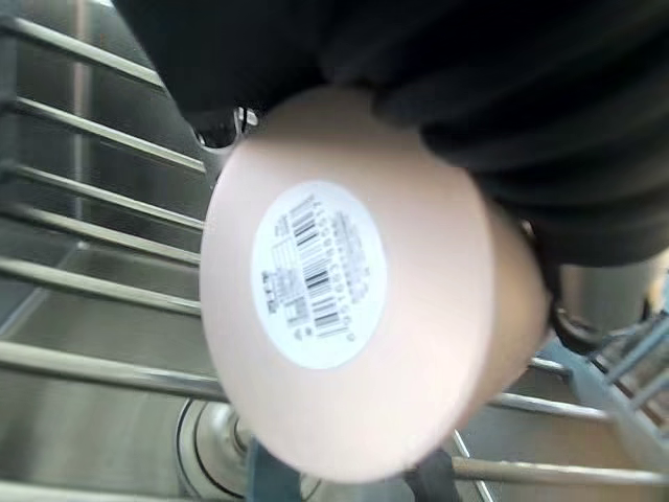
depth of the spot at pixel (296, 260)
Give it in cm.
About 7.9 cm.
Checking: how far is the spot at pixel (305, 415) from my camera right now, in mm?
About 77 mm.
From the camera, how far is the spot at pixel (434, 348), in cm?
About 6.1 cm.
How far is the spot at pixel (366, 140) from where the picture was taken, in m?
About 0.069 m.
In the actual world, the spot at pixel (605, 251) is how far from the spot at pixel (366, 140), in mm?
About 52 mm.
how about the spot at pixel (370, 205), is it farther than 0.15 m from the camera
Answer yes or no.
No.
